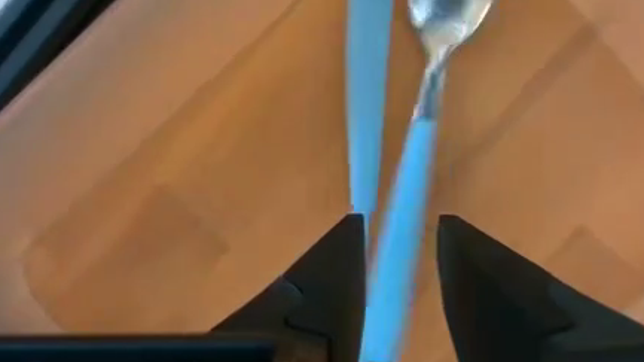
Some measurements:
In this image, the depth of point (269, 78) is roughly 17.9 centimetres.
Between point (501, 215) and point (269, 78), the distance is 10.0 centimetres.
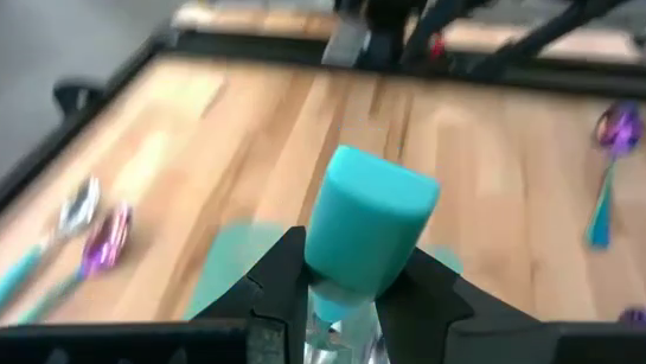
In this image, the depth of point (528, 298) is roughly 33.0 centimetres.
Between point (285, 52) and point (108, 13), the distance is 269.7 centimetres.
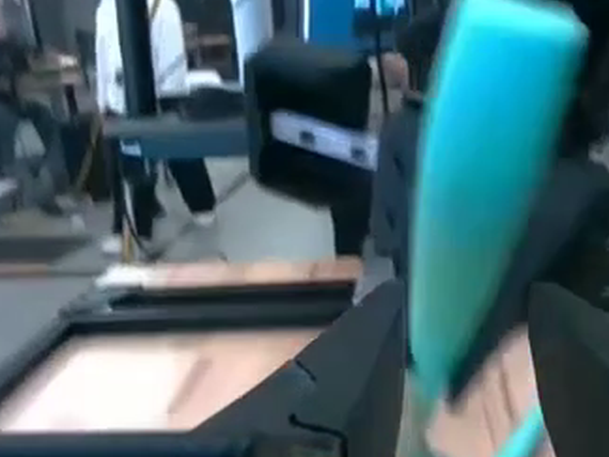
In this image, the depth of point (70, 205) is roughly 421.4 centimetres.
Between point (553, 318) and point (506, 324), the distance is 7.0 centimetres.
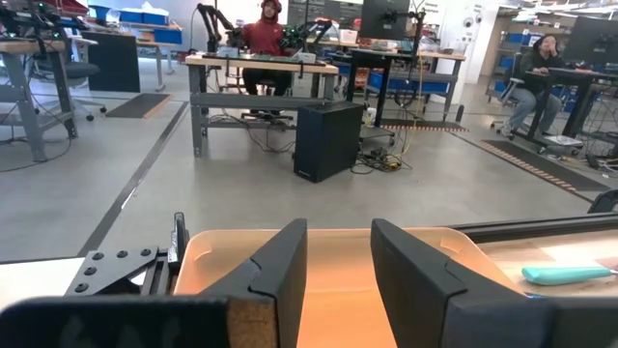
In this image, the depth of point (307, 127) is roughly 233.7 centimetres.
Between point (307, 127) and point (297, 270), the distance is 229.1 centimetres.
